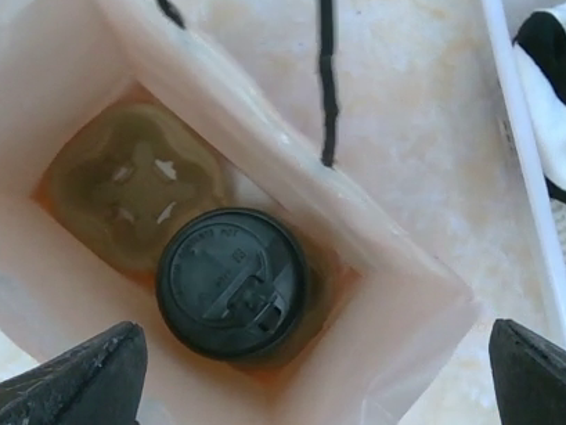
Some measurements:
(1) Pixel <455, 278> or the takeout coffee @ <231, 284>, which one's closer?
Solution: pixel <455, 278>
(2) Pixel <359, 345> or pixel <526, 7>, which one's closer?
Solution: pixel <359, 345>
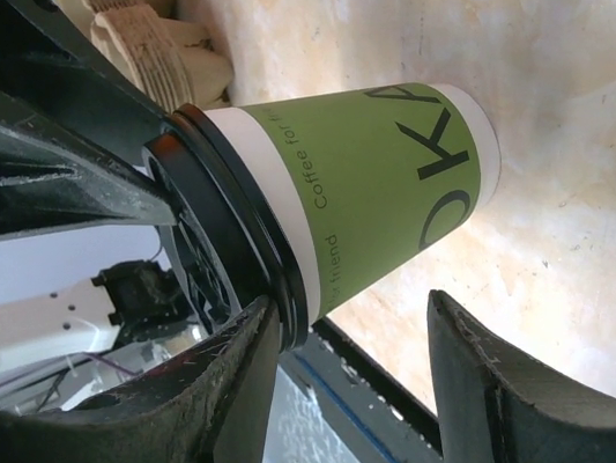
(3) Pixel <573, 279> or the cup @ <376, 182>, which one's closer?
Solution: the cup @ <376, 182>
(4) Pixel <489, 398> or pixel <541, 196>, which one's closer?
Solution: pixel <489, 398>
